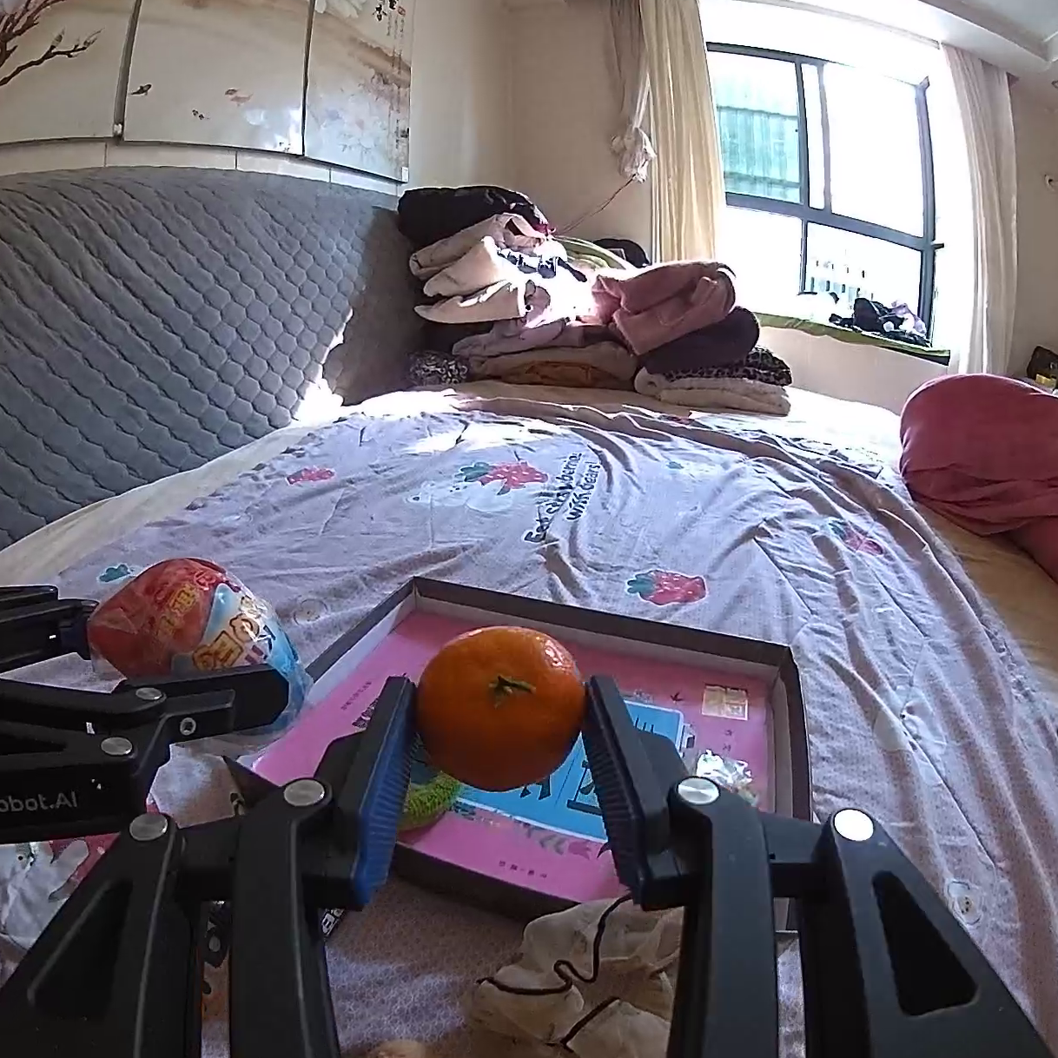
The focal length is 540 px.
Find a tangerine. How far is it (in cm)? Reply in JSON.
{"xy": [500, 696], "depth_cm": 10.6}
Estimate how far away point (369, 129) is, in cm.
133.0
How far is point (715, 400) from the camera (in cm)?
113.5
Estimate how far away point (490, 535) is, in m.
0.55
